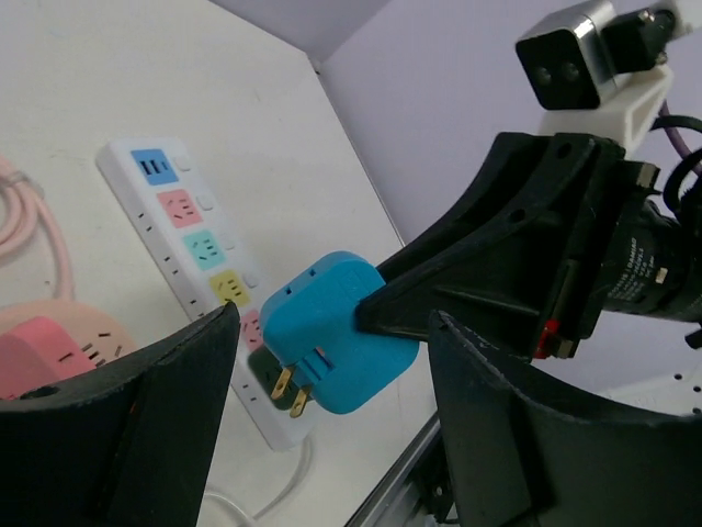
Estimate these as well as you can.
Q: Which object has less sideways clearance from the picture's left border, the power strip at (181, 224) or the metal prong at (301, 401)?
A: The power strip.
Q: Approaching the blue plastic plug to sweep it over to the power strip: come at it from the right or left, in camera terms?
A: Right.
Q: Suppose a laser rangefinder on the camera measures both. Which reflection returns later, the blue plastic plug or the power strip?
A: The power strip.
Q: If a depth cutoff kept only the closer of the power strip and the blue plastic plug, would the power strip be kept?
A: No.
